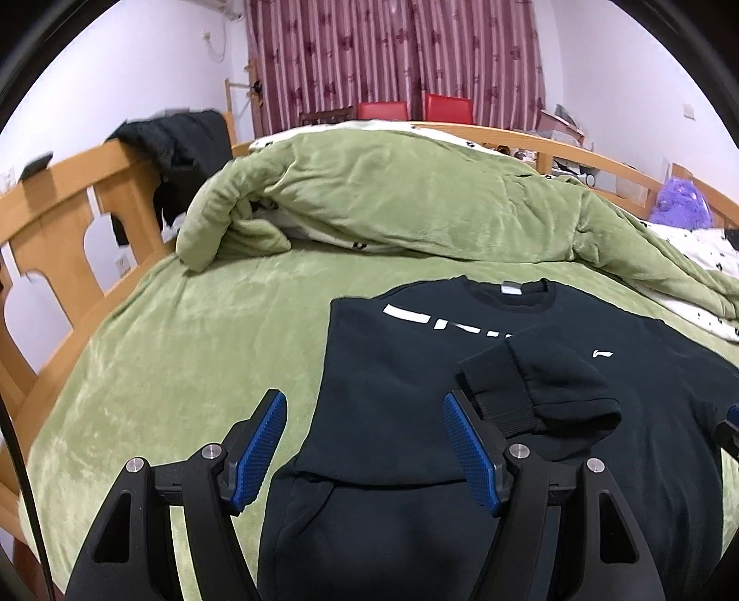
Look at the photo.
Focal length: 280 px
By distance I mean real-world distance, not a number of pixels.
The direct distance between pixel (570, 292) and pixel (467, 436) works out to 45.9 centimetres.
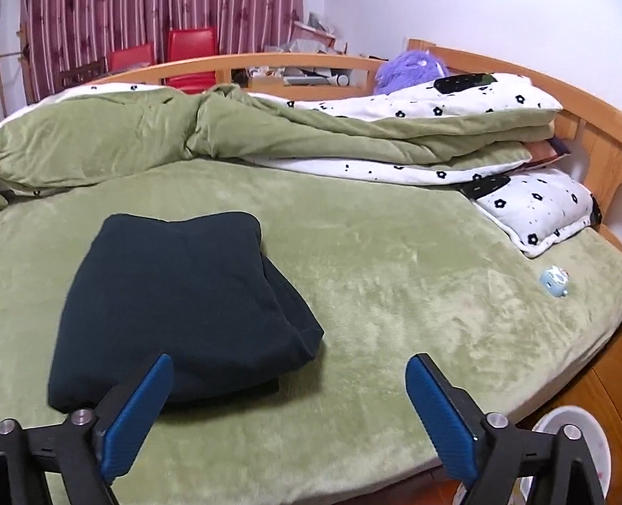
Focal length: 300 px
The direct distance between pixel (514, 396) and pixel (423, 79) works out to 113.2 centimetres.
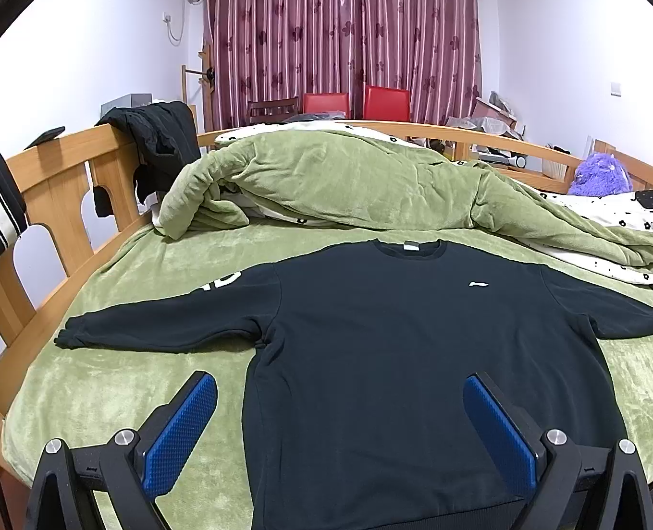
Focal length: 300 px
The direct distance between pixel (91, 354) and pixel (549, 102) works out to 258.1 centimetres.
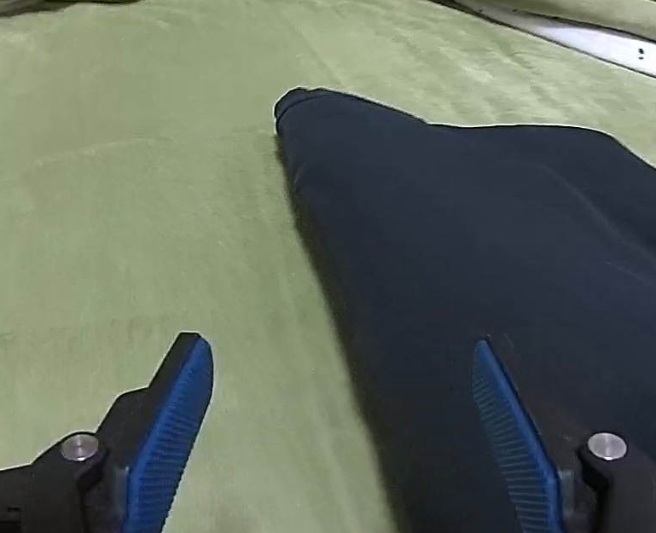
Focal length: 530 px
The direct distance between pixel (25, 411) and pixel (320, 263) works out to 19.2 centimetres.
